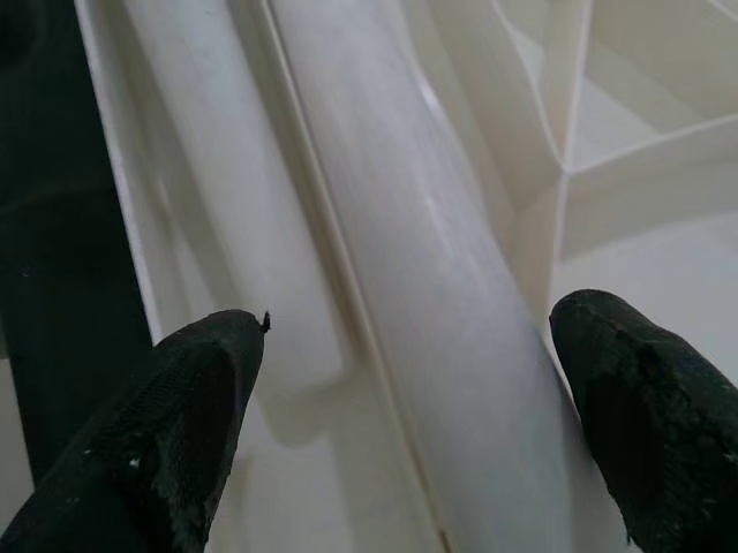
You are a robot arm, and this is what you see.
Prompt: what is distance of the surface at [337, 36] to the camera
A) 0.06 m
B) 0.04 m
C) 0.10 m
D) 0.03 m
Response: C) 0.10 m

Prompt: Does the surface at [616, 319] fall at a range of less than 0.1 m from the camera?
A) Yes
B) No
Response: A) Yes

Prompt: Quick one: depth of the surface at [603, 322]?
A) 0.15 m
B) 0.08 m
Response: B) 0.08 m

